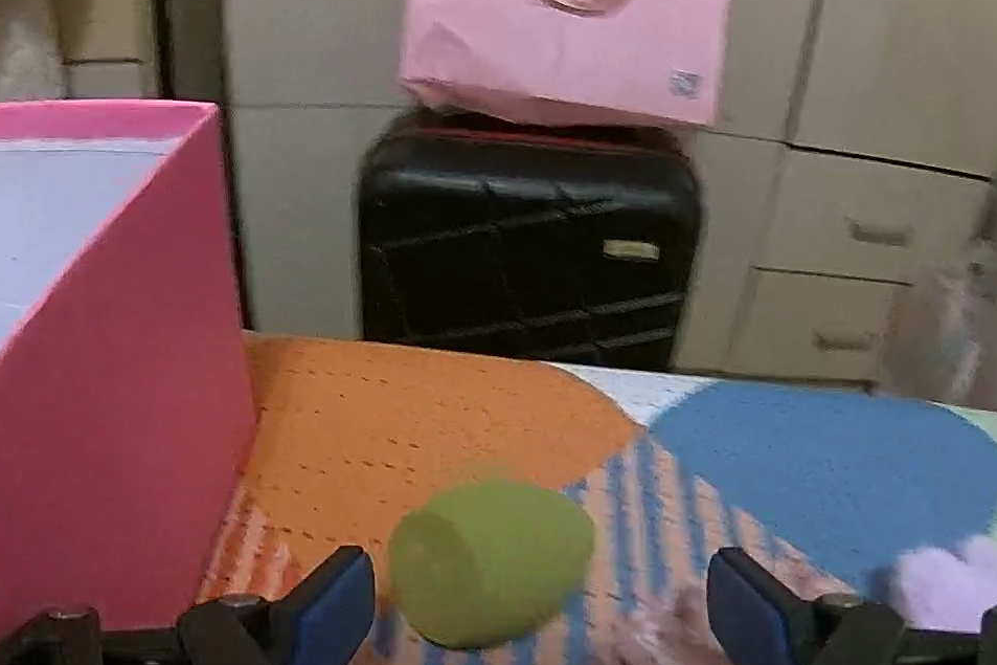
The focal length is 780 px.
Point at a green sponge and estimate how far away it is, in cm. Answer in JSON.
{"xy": [489, 577], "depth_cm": 17.8}
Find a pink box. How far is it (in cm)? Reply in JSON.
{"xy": [107, 404], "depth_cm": 13.5}
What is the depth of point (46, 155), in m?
0.181
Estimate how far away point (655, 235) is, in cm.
74.7
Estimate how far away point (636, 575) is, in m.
0.216
